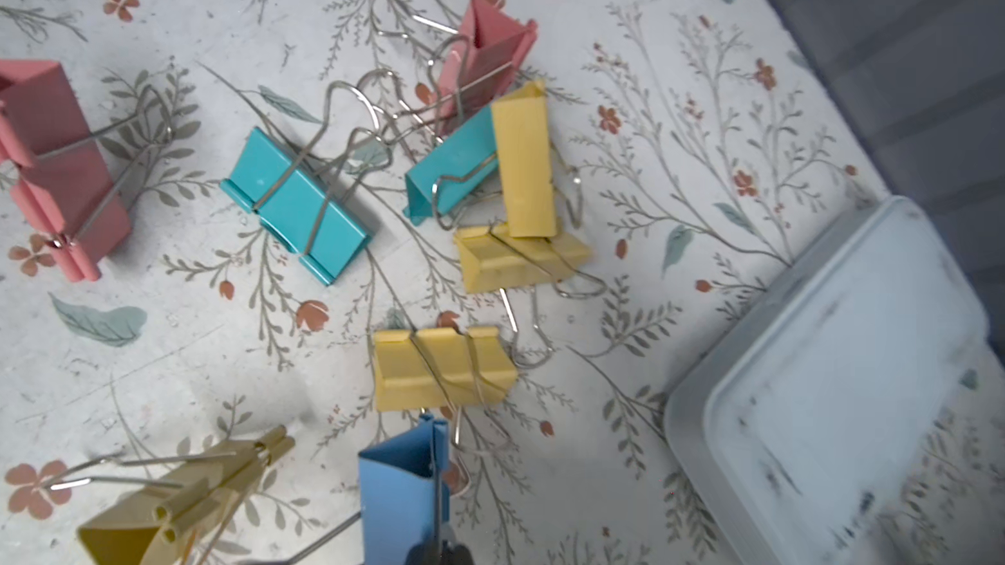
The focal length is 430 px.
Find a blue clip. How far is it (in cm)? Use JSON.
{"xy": [456, 166], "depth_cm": 16.3}
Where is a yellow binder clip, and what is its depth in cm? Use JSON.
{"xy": [143, 534], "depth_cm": 10.1}
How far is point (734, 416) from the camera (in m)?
0.175
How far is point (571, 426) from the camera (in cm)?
18.6
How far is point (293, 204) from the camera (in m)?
0.153
